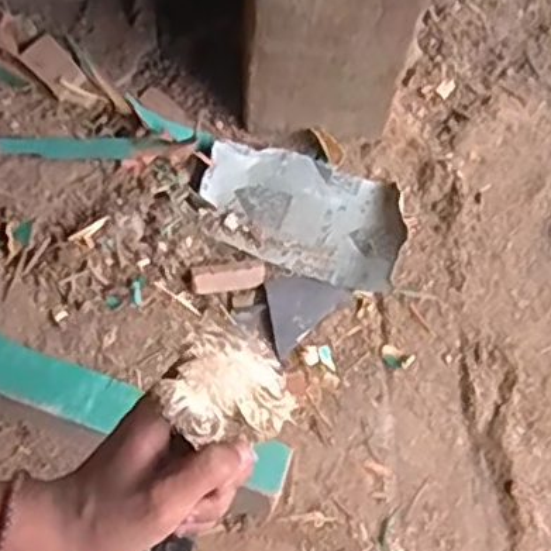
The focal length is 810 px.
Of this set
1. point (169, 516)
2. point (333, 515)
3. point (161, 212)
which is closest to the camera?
point (169, 516)

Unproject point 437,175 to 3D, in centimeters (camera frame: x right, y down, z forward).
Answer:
(13.3, -8.1, 66.6)

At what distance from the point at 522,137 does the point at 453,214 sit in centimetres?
9.8

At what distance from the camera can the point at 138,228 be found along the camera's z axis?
24.59 inches

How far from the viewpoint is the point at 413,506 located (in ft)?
1.888

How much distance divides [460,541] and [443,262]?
216 millimetres

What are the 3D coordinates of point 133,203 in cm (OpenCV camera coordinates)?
(-11.1, -5.6, 63.2)

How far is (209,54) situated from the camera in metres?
0.687

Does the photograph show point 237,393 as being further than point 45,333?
No

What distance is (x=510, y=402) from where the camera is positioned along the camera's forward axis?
1.982 feet

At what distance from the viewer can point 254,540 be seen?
1.834 feet

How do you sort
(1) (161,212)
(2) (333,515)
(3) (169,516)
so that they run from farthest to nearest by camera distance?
(1) (161,212)
(2) (333,515)
(3) (169,516)

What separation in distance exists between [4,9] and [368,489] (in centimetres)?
48.4

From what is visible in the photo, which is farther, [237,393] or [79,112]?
[79,112]

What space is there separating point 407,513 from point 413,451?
4.5 cm

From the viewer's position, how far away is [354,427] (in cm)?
59.4

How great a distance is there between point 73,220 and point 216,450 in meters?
0.316

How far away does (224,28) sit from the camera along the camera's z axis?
26.89 inches

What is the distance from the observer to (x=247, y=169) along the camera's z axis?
0.657 meters

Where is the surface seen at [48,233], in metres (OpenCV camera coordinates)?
(-0.174, -0.032, 0.620)

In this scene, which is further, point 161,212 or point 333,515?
point 161,212

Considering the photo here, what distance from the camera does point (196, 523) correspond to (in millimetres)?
410

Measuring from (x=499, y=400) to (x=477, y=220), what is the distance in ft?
0.498
